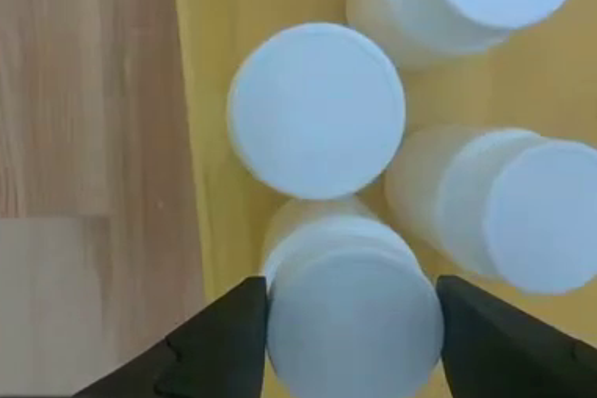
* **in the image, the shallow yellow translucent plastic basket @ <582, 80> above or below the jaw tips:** above
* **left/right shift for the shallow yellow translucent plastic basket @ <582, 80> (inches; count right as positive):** 4
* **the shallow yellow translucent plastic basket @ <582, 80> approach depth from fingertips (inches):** 4
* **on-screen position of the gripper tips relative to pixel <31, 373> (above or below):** above
